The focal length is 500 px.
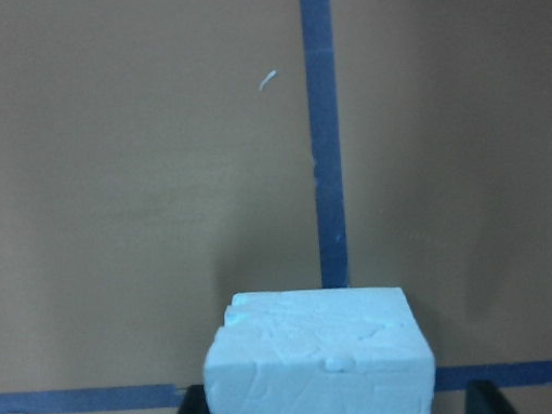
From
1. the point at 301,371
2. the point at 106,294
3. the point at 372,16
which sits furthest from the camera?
the point at 106,294

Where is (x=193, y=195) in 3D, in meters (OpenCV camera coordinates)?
(-0.029, -0.004, 0.181)

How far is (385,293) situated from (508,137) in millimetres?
68

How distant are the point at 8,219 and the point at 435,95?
0.519 feet

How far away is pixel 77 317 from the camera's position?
0.191 meters

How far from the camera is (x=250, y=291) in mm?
185

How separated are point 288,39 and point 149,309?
109 millimetres

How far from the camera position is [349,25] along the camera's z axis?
0.167 m

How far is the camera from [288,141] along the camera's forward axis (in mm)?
175

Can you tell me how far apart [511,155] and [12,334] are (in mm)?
195

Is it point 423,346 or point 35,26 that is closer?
point 423,346

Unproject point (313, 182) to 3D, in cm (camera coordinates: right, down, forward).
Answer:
(1.3, -0.9, 17.7)

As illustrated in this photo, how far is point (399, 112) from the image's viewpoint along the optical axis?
0.171 meters

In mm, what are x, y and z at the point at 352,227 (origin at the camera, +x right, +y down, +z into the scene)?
(27, 7, 178)

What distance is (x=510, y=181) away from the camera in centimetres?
17.1

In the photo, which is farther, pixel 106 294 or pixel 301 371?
pixel 106 294

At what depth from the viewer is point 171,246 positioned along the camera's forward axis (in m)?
0.184

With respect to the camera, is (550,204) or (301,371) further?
(550,204)

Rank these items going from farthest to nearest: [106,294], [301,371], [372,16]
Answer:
[106,294]
[372,16]
[301,371]

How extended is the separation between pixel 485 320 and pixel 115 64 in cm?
16.0

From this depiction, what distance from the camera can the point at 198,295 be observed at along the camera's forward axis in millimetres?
187

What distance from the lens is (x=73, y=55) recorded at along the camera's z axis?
6.91 inches
